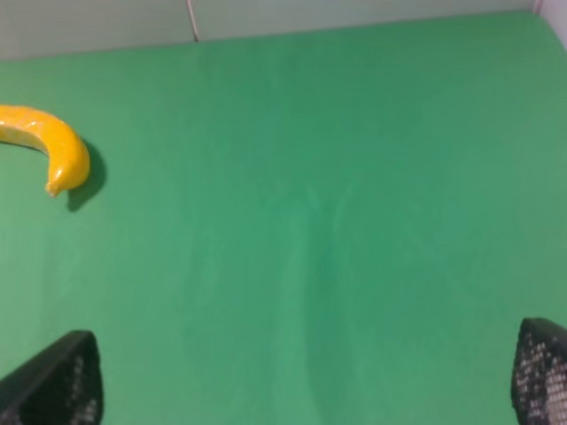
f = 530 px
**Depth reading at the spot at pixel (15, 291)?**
42.3 centimetres

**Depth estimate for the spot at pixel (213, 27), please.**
61.8 centimetres

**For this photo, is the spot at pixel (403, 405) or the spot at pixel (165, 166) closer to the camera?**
the spot at pixel (403, 405)

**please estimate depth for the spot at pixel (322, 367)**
37.1 centimetres

